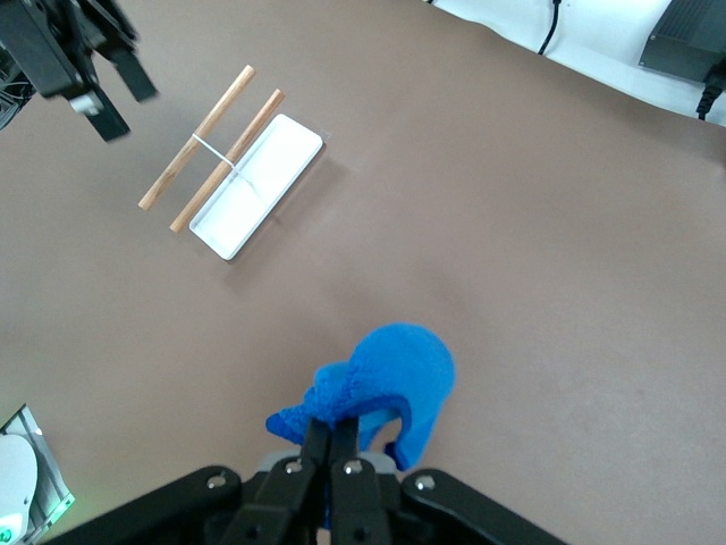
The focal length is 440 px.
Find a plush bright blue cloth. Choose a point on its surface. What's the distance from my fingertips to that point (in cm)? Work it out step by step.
Where the fingertips would meet: pixel (336, 434), depth ≈ 16.4 cm
Plush bright blue cloth: pixel (397, 375), depth ≈ 15.9 cm
Forward = object depth − fingertip depth = 15.9 − 16.4 = -0.5 cm
Right of the fingertips ≈ 2.2 cm
Down from the fingertips ≈ -2.3 cm
Distance = √(forward² + right² + down²) = √((-0.5)² + 2.2² + (-2.3)²) = 3.2 cm
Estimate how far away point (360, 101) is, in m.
0.689
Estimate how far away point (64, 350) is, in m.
0.723
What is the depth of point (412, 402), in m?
0.159
